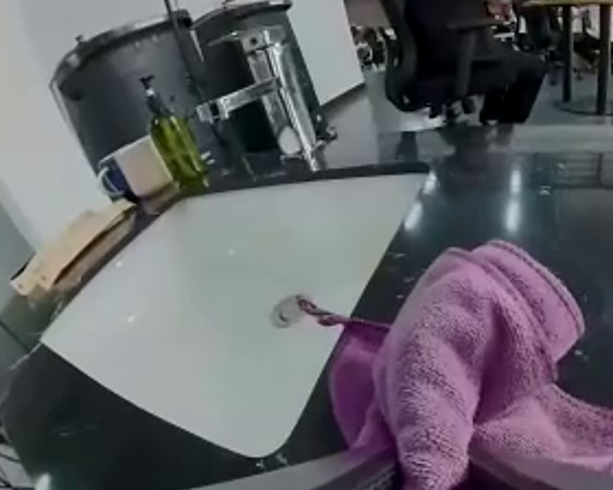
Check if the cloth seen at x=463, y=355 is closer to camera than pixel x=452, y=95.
yep
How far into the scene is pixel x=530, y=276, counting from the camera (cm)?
9.5cm
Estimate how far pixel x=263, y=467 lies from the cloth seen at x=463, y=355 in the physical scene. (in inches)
4.2in
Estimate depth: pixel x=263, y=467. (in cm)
13.6cm
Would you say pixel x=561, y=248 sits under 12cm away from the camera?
nope
